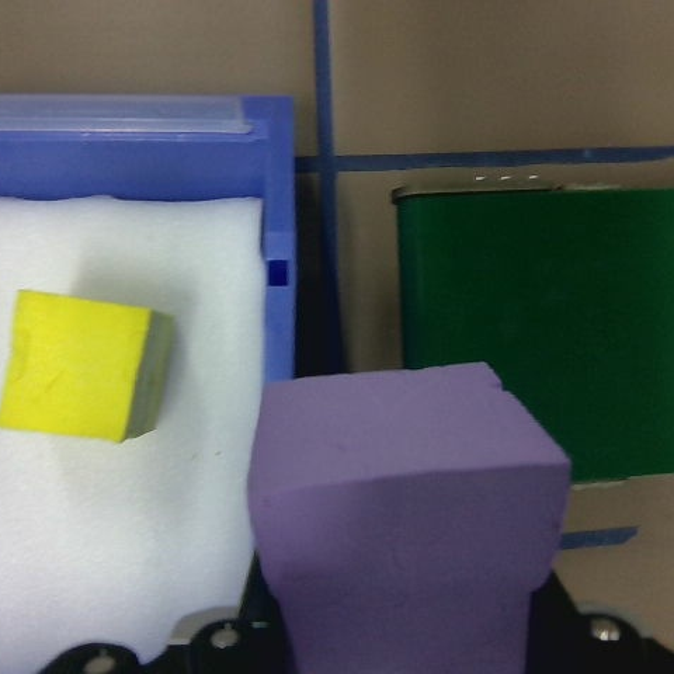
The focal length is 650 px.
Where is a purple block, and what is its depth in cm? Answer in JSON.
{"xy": [409, 490], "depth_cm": 11.8}
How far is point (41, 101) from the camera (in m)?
0.33
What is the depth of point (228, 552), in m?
0.35
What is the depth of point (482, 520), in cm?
12.1
